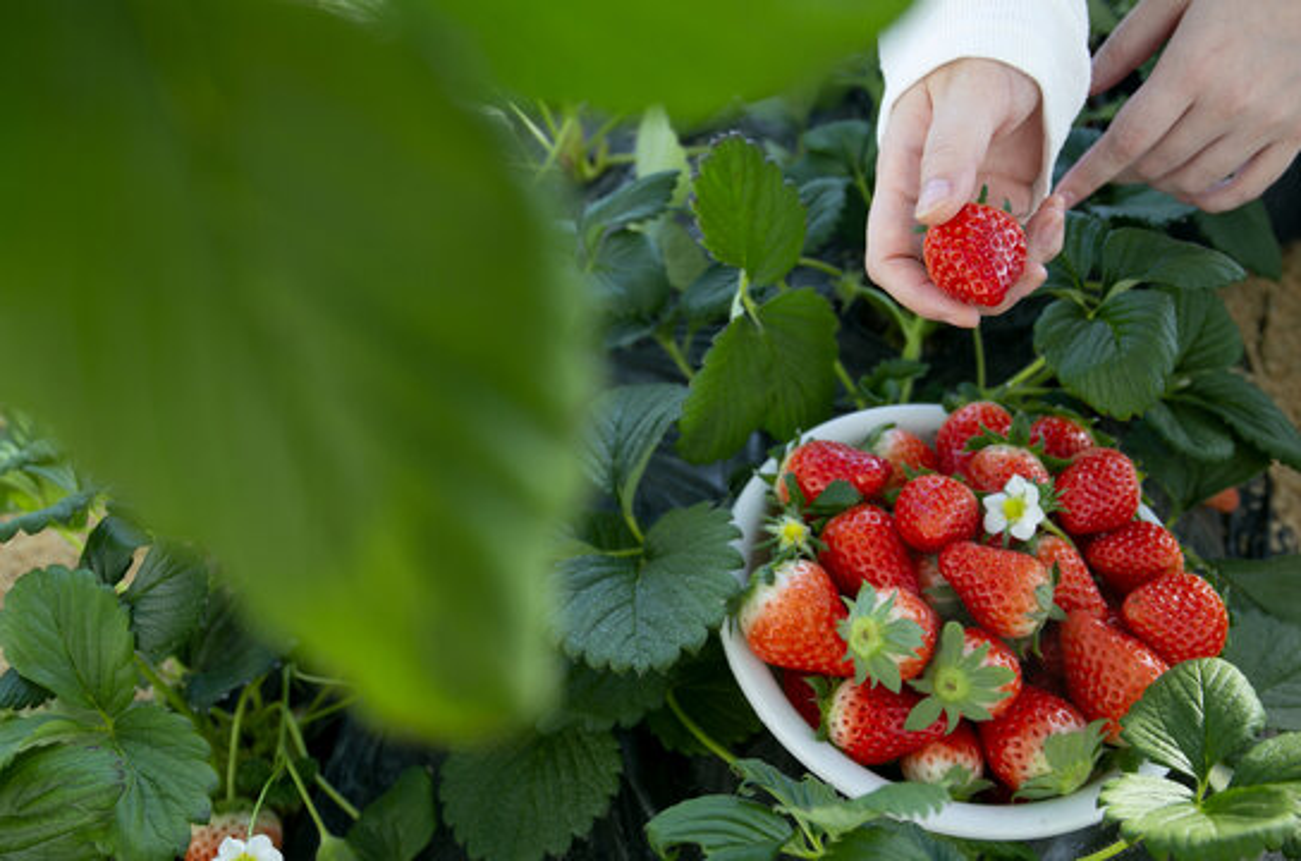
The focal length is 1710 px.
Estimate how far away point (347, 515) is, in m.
0.28
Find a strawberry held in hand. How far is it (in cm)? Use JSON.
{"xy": [976, 254], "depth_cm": 70.6}
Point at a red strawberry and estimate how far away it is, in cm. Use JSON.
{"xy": [1106, 668], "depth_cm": 67.0}
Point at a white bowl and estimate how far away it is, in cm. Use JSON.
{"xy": [823, 749], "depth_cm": 66.2}
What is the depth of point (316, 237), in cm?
28.5
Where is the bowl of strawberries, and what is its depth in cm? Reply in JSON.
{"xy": [957, 608], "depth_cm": 71.2}
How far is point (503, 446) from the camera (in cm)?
28.4
